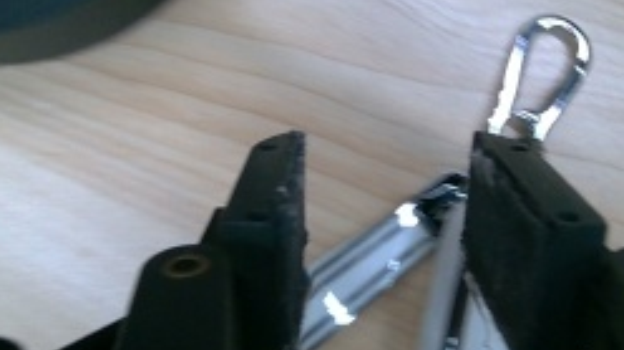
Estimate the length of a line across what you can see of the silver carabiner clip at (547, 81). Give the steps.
Actual span ≈ 2.1 cm
Endpoints: (507, 68), (574, 90)
Apparent span = √((574 − 507)² + (90 − 68)²) = 71 px
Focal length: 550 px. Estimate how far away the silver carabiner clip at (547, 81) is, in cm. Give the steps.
Depth = focal length × actual span / apparent span = 550 × 2.1 / 71 = 16.3 cm
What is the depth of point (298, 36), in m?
0.161
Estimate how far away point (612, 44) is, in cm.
16.3
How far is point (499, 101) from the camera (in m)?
0.161
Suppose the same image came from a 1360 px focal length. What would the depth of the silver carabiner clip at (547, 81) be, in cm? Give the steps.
Depth = focal length × actual span / apparent span = 1360 × 2.1 / 71 = 40.2 cm
